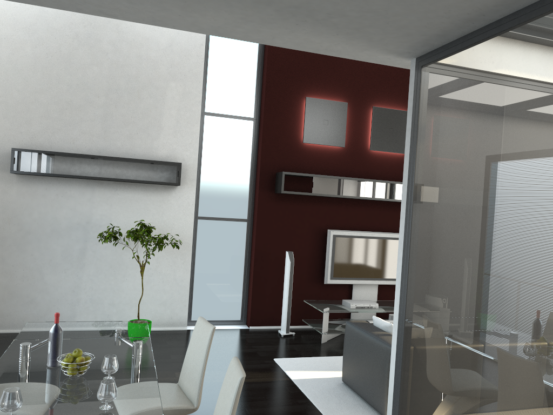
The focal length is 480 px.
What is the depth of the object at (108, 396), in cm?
242.5
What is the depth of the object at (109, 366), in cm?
280.5
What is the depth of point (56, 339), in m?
2.908
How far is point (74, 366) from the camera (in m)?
2.753
